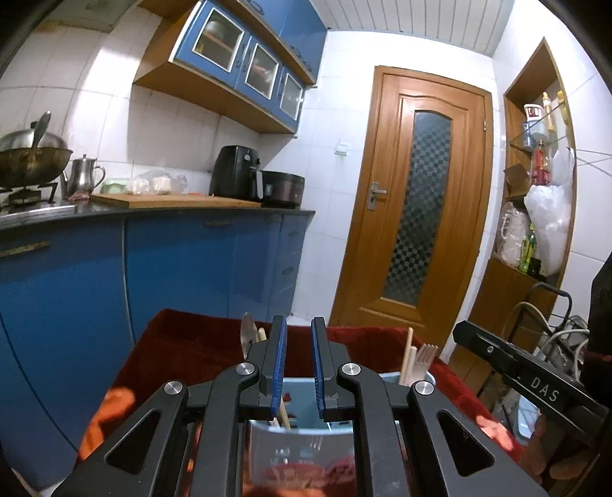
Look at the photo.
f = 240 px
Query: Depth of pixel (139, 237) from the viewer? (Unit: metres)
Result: 0.499
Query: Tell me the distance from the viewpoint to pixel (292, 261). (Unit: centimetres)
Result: 152.6
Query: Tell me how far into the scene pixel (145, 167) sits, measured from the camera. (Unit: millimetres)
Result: 868
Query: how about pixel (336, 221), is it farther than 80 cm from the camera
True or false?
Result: true
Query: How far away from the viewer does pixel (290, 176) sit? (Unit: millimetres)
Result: 1333
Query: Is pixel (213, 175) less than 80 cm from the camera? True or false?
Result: false
